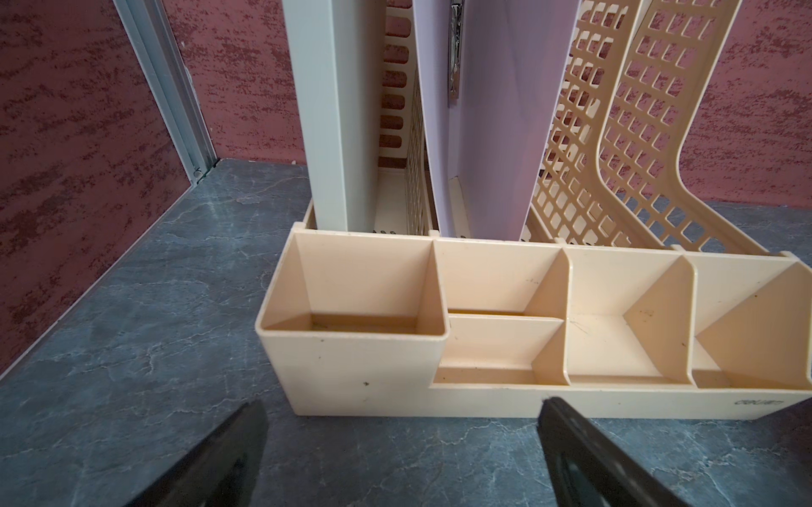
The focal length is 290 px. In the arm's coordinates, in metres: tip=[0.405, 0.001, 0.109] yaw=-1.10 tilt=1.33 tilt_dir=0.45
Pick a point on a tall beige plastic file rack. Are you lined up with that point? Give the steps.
Tall beige plastic file rack: pixel (364, 372)
Going straight down, the gripper lands at: (386, 490)
Error right in the image ~ -0.015 m
Error up in the image ~ 0.031 m
Image right, in the arm's axes = (cos(yaw), sin(yaw)) = (cos(-1.10), sin(-1.10)) = (0.454, -0.891)
Image up, in the arm's axes = (-sin(yaw), cos(yaw)) = (0.891, 0.454)
Move = error right * image right + error up * image up = -0.015 * (0.454, -0.891) + 0.031 * (0.891, 0.454) = (0.021, 0.027) m
Goal = tip + move = (0.405, 0.001) + (0.021, 0.027) = (0.426, 0.028) m
Distance to move = sqrt(0.021**2 + 0.027**2) = 0.034 m
Lined up (within 0.02 m)? 0.034 >= 0.02, so no
